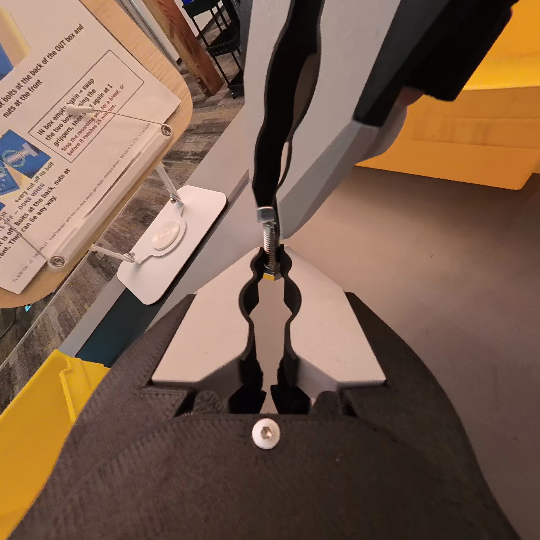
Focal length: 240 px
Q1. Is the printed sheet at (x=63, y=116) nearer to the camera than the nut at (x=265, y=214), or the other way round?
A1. nut

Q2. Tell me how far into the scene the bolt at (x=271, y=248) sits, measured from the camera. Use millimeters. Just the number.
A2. 132

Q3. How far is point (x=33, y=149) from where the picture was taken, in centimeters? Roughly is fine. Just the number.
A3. 24

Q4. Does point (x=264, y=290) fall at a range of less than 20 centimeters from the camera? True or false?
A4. False

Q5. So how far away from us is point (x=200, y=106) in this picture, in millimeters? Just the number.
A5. 2673

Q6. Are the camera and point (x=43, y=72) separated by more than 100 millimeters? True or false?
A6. True

